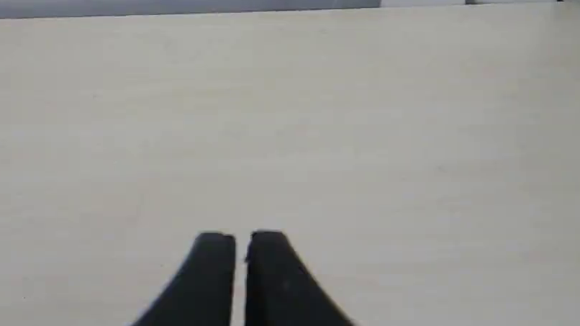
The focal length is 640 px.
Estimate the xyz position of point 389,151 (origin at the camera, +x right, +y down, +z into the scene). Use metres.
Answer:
(0.073, -0.009, 0.484)

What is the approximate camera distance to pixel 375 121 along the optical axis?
518 mm

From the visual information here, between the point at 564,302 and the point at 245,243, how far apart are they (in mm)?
310

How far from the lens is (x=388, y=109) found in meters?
0.54

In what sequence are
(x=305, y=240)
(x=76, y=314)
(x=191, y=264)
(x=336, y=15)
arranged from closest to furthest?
(x=191, y=264)
(x=76, y=314)
(x=305, y=240)
(x=336, y=15)

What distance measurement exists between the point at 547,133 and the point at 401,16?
0.806 feet

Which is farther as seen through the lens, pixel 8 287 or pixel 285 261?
pixel 8 287

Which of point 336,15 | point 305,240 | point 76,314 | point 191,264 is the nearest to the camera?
point 191,264

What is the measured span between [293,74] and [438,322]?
290 millimetres

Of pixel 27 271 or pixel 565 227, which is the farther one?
pixel 565 227

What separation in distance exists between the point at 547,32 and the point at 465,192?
13.01 inches

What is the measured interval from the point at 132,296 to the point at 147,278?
1.4 cm

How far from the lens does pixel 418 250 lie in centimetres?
39.6

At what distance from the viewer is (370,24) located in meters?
0.69

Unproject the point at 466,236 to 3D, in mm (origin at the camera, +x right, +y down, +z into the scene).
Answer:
(107, 45, 410)

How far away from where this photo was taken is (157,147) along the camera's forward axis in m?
0.46

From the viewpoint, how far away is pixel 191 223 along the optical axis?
1.302 feet

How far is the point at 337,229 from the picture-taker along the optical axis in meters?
0.40

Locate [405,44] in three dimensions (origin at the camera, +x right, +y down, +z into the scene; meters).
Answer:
(0.114, -0.117, 0.649)

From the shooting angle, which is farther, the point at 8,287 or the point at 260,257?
the point at 8,287

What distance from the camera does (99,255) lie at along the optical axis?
0.37m

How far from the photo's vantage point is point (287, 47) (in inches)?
24.57

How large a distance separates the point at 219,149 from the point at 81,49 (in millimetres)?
213
